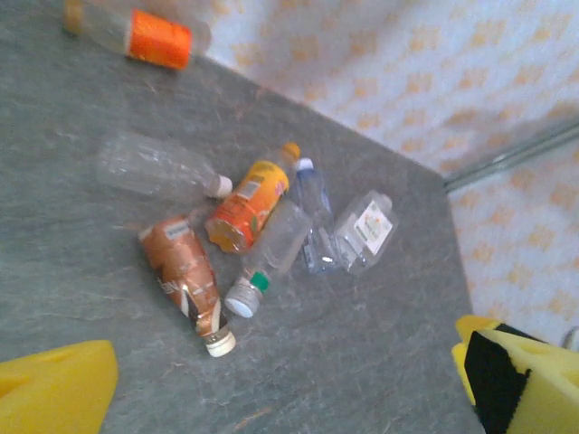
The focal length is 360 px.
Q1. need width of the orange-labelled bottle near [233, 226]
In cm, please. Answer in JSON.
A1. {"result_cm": 5.4}

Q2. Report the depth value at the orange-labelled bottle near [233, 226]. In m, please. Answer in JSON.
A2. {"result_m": 0.423}

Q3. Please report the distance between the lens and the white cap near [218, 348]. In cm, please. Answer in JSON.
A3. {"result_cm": 39.6}

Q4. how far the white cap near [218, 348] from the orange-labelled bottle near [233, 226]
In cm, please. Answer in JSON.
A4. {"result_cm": 13.9}

